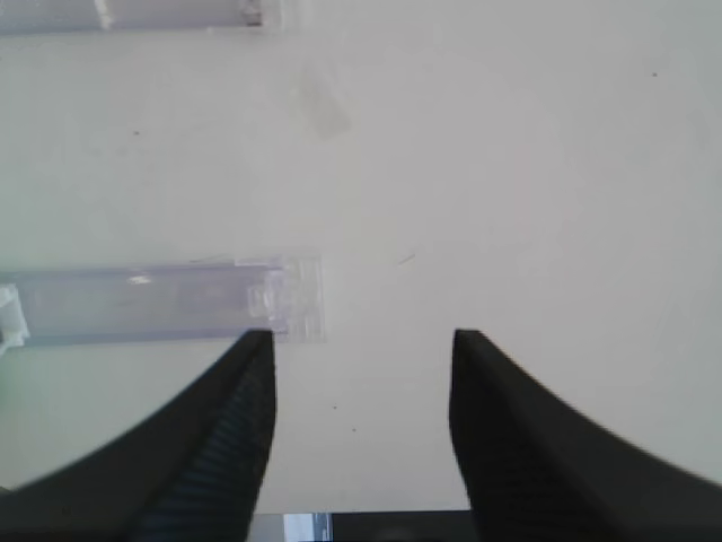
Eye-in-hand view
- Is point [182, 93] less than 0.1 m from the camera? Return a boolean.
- False
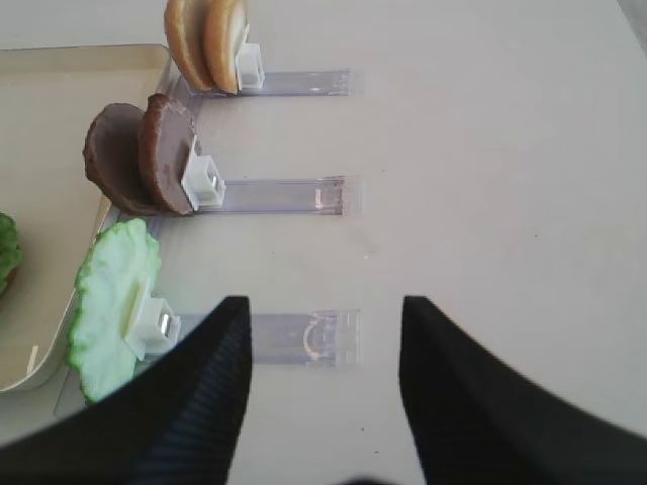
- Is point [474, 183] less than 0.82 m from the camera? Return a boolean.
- True
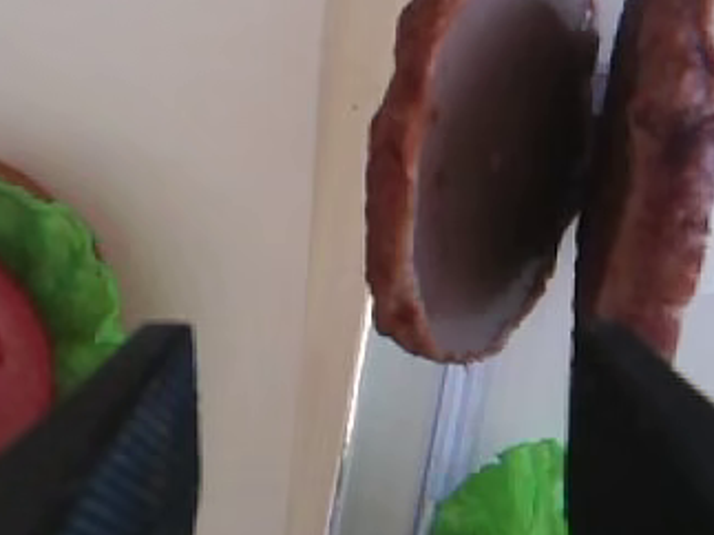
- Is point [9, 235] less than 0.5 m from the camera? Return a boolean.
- True
